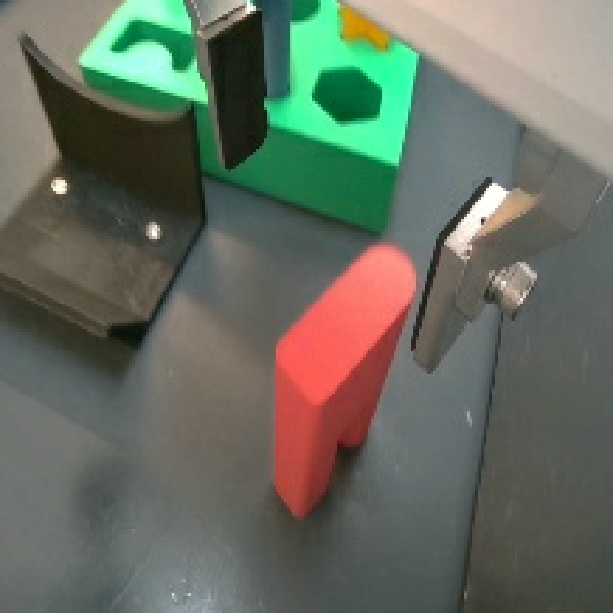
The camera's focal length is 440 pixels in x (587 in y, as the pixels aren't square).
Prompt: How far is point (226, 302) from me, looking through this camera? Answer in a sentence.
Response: Along the camera's viewing axis, point (226, 302) is 28.6 cm out.

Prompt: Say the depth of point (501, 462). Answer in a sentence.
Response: Seen from the camera, point (501, 462) lies at a depth of 23.2 cm.

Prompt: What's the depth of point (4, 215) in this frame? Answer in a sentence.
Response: The distance from the camera to point (4, 215) is 30.5 cm.

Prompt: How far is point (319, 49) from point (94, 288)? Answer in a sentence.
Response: Between point (319, 49) and point (94, 288), the distance is 20.8 cm.

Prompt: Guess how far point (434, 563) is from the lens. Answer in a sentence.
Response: Measured from the camera, point (434, 563) is 22.3 cm away.

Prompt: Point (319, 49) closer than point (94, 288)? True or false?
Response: false

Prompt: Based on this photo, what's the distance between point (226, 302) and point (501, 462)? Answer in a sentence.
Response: The Euclidean distance from point (226, 302) to point (501, 462) measures 17.8 cm.

